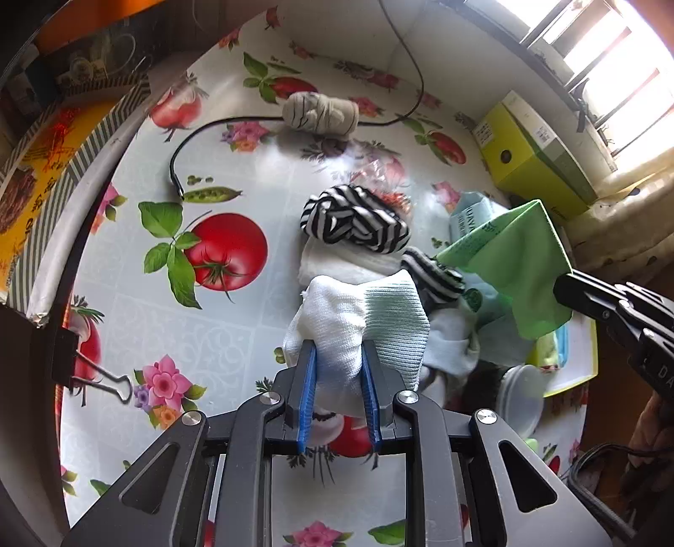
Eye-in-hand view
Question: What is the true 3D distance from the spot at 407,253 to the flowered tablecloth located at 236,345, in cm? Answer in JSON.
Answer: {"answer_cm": 14.4}

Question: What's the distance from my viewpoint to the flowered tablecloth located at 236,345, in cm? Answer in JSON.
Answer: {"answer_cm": 17.2}

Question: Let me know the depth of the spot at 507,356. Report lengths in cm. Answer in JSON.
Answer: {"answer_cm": 20.6}

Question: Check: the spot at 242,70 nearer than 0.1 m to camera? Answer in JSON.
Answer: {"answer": false}

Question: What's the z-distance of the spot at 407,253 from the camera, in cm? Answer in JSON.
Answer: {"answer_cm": 19.1}

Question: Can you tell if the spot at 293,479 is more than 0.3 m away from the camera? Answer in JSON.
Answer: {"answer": false}

